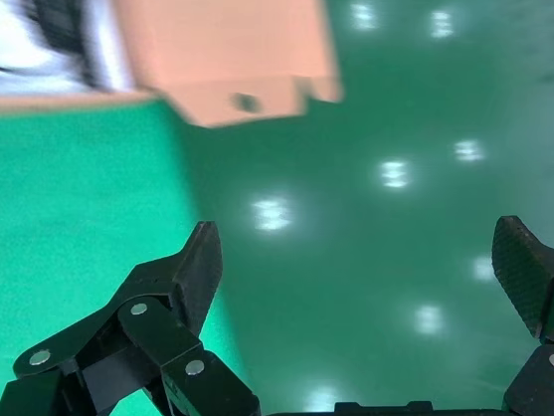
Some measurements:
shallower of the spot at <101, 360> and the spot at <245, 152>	the spot at <101, 360>
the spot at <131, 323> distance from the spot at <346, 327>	56.2 centimeters
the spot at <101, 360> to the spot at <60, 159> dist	37.1 centimeters
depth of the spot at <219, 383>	8.0 centimeters
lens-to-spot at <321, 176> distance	62.8 centimeters
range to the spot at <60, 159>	42.4 centimeters
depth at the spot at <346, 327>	62.5 centimeters
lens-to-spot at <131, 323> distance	10.0 centimeters
